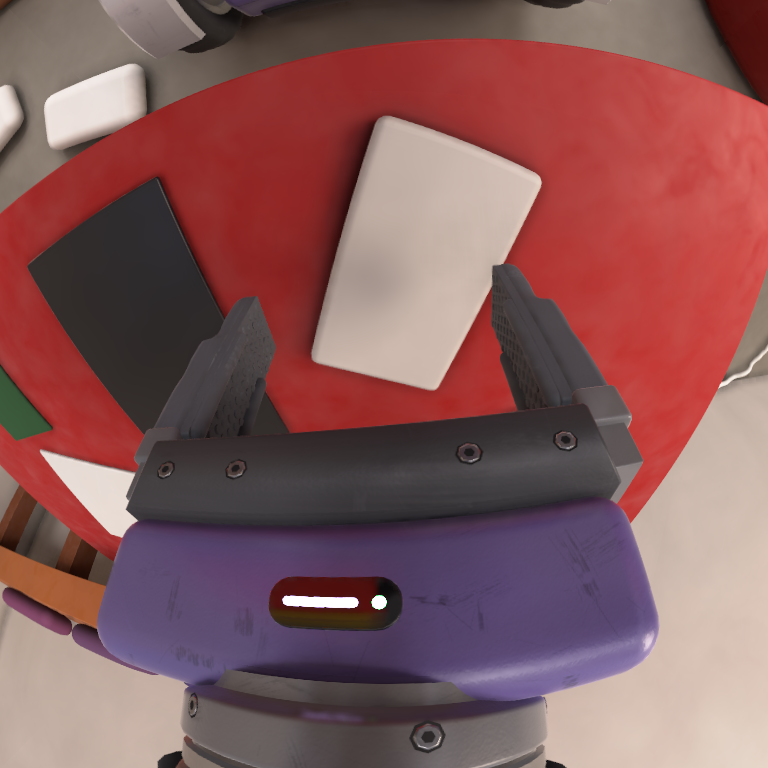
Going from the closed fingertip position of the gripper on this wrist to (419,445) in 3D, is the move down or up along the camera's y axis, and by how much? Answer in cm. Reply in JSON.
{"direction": "down", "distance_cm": 4.2}

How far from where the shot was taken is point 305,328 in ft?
0.701

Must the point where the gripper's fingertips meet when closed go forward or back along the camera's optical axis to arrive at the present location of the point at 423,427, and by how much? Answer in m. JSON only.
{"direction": "back", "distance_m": 0.082}

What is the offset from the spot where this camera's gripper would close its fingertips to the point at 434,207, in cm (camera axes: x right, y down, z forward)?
(2.6, -4.7, 0.3)

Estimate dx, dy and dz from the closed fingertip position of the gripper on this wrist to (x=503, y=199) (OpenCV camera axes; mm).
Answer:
(57, -52, -2)

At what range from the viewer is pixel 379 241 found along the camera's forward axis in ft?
0.539

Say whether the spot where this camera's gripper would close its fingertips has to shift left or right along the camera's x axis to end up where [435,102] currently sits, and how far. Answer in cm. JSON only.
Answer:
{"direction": "right", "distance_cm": 2.6}

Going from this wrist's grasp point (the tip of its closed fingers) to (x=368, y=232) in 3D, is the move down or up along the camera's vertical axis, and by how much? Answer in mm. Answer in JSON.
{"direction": "up", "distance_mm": 38}

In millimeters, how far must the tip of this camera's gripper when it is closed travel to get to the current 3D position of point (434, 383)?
86

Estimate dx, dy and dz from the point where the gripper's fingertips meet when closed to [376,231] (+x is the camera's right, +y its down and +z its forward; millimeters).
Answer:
(0, -38, 11)

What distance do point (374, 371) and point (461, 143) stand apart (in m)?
0.132

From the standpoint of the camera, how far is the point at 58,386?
247 millimetres

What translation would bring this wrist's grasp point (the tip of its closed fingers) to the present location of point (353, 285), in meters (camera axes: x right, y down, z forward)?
(-0.012, -0.017, 0.030)

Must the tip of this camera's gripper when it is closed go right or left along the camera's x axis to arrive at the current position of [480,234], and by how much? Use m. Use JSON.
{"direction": "right", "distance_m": 0.048}

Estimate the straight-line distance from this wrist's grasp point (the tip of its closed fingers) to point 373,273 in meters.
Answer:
0.034

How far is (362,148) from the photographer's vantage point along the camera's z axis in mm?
146

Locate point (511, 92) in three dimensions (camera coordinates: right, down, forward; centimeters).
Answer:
(5.7, -13.1, 12.5)

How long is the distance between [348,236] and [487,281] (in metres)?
0.072

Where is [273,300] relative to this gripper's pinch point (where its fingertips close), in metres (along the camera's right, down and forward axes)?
(-0.059, -0.016, 0.050)

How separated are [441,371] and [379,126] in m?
0.137
